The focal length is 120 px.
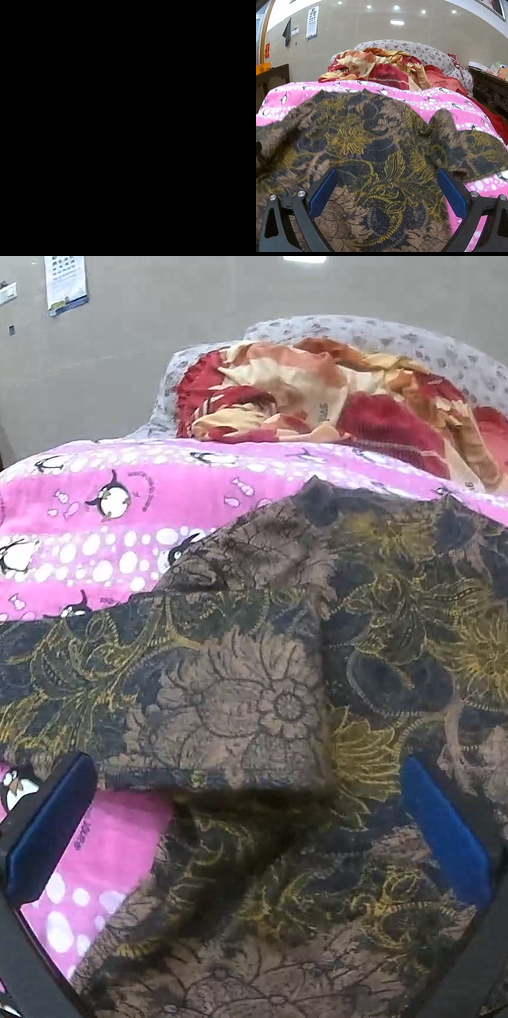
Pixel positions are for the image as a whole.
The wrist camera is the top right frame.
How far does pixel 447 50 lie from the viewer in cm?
95.7

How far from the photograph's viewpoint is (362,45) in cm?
86.8

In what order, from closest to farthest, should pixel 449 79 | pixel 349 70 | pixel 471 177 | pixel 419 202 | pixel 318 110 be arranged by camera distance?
pixel 419 202 → pixel 471 177 → pixel 318 110 → pixel 349 70 → pixel 449 79

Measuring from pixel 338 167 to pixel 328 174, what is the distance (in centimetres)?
10.2

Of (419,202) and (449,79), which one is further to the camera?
(449,79)

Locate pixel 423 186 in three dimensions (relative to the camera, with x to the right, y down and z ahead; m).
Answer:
(0.062, 0.090, 0.155)

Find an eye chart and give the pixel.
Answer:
(312, 22)

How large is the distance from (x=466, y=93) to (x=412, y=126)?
79.4 centimetres

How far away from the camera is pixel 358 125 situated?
26.3cm

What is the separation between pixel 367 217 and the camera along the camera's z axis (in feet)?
0.388

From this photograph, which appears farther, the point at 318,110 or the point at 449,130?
the point at 318,110

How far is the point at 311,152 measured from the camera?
20.5cm

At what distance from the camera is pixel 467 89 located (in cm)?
84.9

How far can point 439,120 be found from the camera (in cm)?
23.0

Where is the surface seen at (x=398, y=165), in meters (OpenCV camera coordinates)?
(0.027, 0.066, 0.190)

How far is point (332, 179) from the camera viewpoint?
0.302 feet

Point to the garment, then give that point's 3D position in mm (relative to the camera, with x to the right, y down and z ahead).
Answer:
(370, 135), at (-23, 20, 244)

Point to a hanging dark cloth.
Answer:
[287, 32]

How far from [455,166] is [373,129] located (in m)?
0.176

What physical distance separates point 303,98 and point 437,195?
449mm
